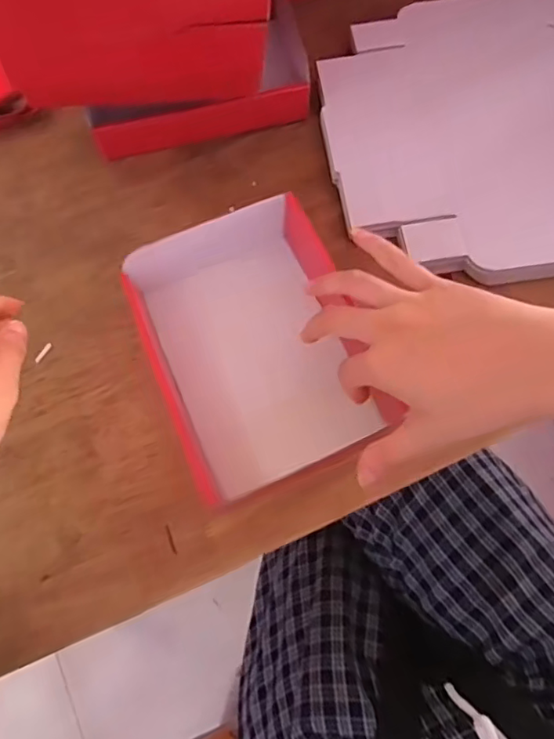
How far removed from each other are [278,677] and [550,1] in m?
0.621

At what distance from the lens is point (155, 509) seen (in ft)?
1.187

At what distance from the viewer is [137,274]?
1.236ft

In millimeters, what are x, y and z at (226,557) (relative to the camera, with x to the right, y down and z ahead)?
(-31, 115, 348)

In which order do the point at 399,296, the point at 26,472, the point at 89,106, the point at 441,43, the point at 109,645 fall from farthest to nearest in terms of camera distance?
the point at 109,645 → the point at 441,43 → the point at 89,106 → the point at 26,472 → the point at 399,296

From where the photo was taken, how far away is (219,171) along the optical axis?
0.447 meters

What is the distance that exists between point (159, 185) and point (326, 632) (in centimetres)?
38.4

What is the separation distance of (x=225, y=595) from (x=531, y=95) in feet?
3.031

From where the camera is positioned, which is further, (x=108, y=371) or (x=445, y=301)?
(x=108, y=371)

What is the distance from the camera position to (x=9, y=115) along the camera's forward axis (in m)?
0.469

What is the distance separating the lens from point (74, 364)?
15.69 inches

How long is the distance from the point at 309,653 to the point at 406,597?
9.5 centimetres

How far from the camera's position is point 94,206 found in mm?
440

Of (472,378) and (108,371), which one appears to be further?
(108,371)

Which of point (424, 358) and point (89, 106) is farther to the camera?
point (89, 106)

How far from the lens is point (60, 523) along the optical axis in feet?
1.184

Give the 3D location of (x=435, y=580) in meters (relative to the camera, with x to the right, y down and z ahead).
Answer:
(0.128, 0.170, 0.462)

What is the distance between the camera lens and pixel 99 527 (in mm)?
361

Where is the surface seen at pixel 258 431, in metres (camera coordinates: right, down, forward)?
(-0.012, 0.040, 0.373)

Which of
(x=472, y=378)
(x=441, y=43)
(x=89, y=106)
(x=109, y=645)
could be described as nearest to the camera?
(x=472, y=378)

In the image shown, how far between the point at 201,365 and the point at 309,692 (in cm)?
26.7

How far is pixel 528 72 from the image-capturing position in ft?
1.469

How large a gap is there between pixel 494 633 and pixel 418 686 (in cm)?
7.6
